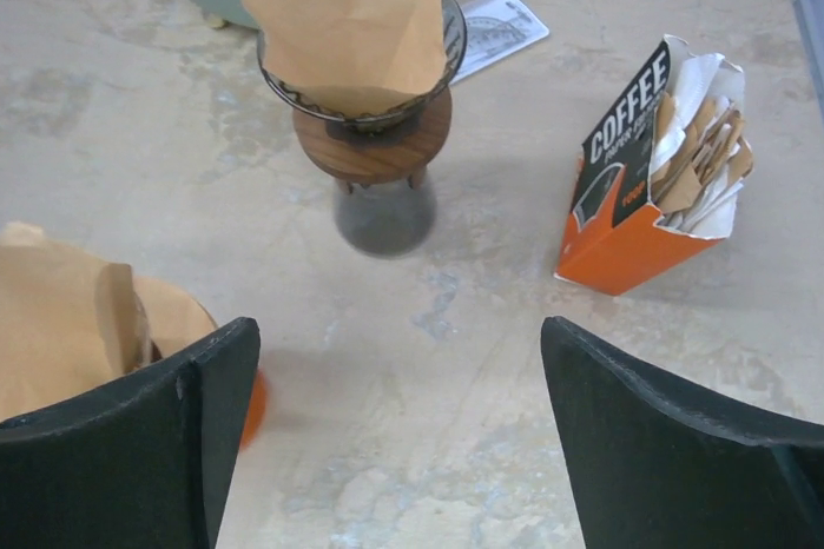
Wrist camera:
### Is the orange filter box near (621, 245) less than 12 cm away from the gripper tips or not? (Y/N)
N

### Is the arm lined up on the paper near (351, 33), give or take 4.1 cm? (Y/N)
Y

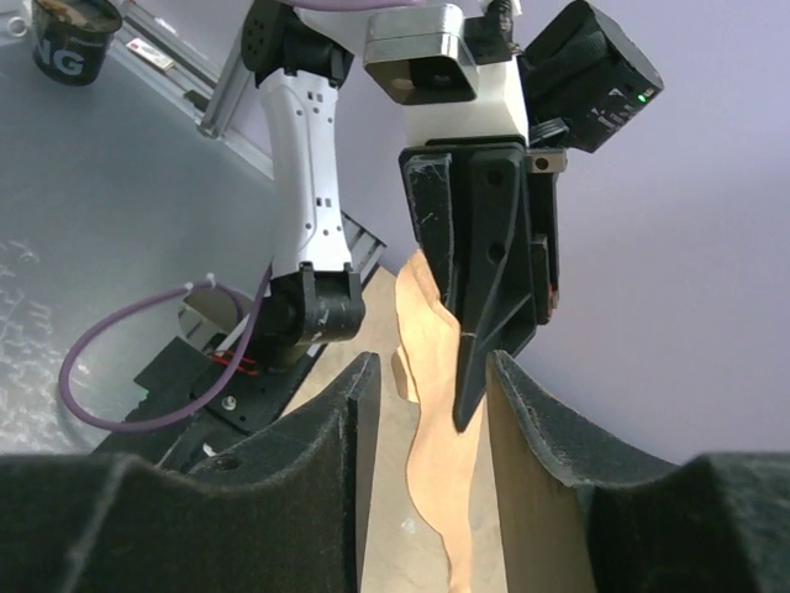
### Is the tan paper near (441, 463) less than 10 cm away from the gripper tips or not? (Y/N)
Y

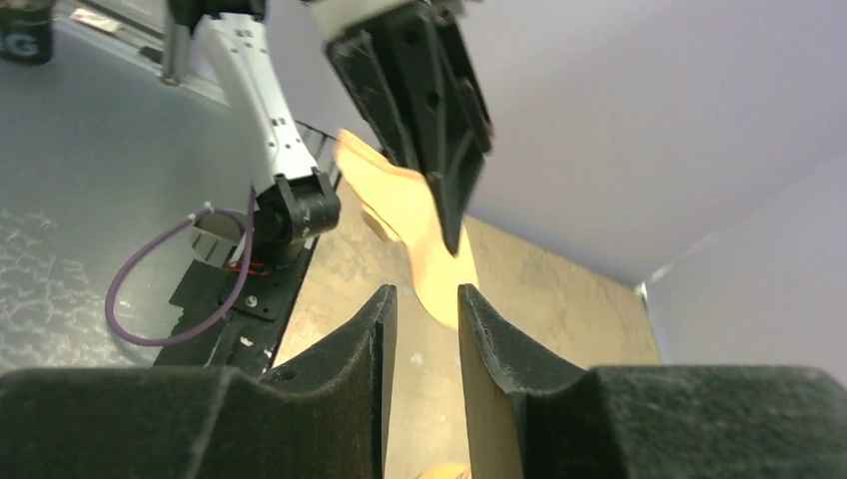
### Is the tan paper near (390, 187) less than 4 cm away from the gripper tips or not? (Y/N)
N

